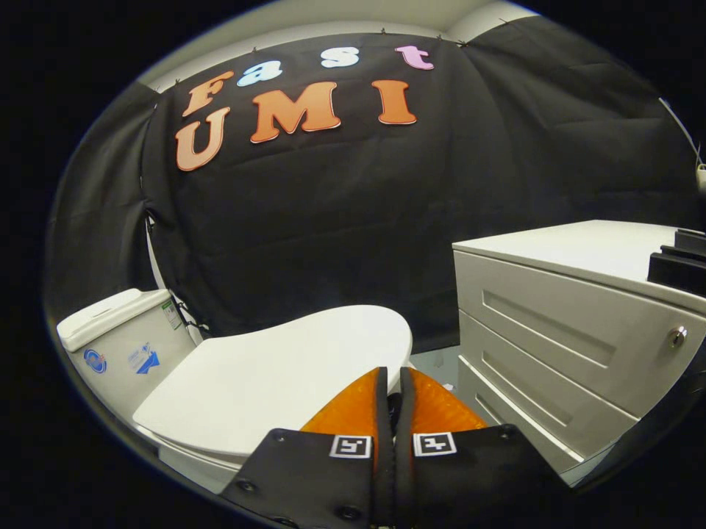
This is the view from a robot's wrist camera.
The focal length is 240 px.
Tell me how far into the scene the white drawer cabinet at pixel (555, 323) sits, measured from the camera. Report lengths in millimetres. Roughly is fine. 169 mm
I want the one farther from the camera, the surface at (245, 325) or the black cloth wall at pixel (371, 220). The surface at (245, 325)
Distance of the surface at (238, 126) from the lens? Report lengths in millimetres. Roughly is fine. 817 mm
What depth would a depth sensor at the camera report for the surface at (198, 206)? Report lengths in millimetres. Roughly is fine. 942 mm
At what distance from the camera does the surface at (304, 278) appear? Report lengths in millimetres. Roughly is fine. 1056 mm
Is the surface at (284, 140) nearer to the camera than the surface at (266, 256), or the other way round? The surface at (284, 140)
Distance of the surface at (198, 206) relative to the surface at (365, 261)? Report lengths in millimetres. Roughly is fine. 889 mm
